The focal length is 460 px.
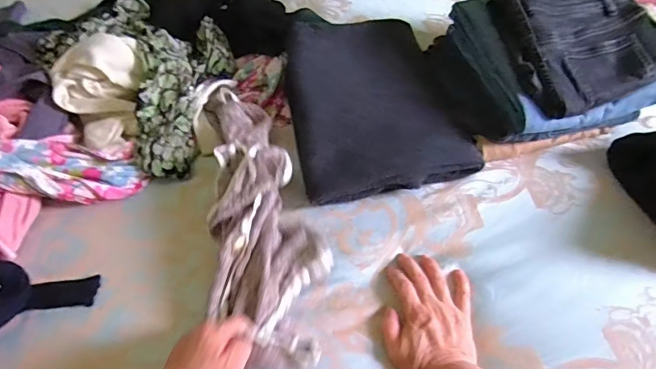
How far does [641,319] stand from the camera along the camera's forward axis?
0.559m

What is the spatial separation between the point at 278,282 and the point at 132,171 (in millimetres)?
307

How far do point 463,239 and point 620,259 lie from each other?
198mm

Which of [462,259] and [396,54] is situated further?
[396,54]

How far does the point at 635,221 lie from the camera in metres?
0.640

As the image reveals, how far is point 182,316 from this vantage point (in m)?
0.585

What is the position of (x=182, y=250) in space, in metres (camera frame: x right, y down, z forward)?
(-0.199, 0.090, 0.627)

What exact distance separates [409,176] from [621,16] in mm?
402

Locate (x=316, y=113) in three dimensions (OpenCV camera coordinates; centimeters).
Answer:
(-1.7, -10.7, 68.8)

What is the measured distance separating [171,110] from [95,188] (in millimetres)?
162

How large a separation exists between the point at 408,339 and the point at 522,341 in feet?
0.467

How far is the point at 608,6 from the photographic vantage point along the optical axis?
692 millimetres

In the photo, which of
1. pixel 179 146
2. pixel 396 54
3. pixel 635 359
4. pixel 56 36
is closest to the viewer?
pixel 635 359

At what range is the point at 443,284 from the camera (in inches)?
23.10

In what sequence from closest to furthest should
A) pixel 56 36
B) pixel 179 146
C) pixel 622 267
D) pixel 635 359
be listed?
1. pixel 635 359
2. pixel 622 267
3. pixel 179 146
4. pixel 56 36

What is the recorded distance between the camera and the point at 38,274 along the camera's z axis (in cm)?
63.0

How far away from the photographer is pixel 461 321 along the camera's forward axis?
1.839ft

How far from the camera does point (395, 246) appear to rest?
0.631m

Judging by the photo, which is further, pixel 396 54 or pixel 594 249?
pixel 396 54

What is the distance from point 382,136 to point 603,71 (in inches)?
12.88

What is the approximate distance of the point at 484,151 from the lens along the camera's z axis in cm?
70.5

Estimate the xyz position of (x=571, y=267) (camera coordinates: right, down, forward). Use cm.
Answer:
(31.9, 10.8, 59.9)

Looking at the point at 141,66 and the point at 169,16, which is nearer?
the point at 141,66
